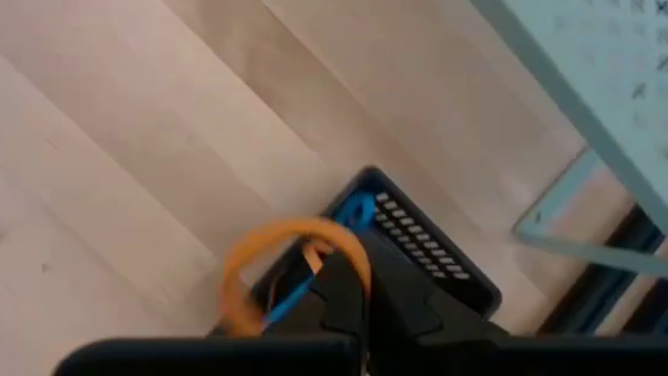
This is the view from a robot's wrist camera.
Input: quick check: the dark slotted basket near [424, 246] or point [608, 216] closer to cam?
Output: dark slotted basket near [424, 246]
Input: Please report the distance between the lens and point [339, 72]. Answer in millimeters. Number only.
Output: 265
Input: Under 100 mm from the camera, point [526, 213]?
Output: No
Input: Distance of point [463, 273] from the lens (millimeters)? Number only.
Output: 232
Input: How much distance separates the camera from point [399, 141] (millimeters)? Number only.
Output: 271
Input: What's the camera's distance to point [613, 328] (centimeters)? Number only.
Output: 28.5
